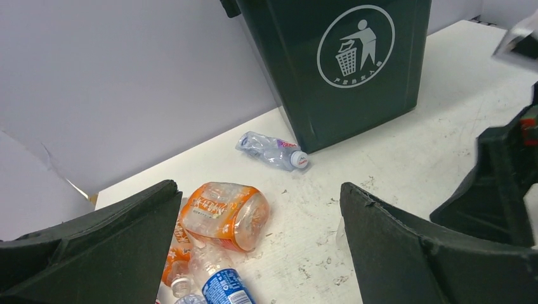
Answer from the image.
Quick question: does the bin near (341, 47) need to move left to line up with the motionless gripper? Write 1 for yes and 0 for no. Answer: 1
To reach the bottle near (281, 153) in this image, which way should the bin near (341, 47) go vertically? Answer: Down.
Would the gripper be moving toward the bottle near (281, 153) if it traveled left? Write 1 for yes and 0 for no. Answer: 0
